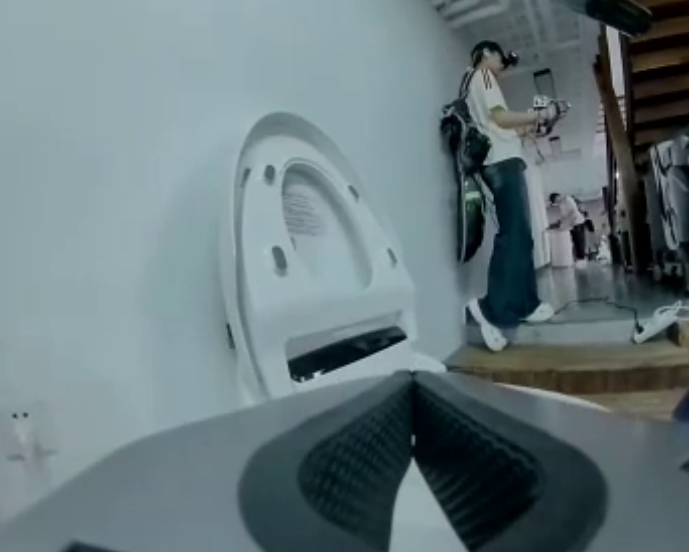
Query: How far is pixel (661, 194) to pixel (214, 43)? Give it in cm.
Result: I get 252.2 cm.
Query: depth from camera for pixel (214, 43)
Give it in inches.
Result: 21.8 in.
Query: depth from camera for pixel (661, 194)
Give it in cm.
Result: 130.5 cm or so.
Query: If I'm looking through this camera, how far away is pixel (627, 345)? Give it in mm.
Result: Around 958 mm.
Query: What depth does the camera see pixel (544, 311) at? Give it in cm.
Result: It's about 131.5 cm away.
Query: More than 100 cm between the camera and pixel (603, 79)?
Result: Yes.
